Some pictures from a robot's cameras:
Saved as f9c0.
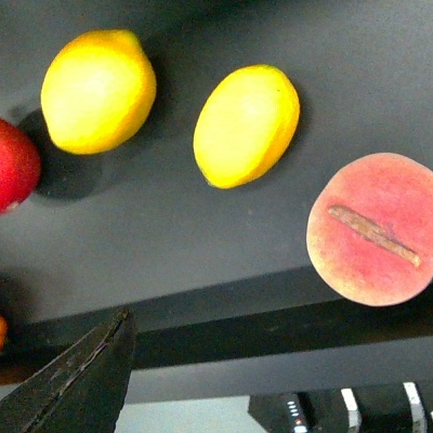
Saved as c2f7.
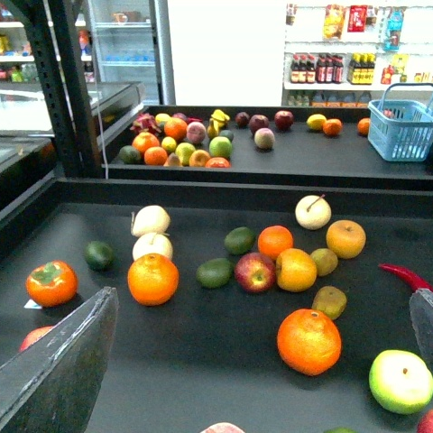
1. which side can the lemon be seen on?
Right
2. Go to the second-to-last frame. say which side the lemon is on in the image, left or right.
Left
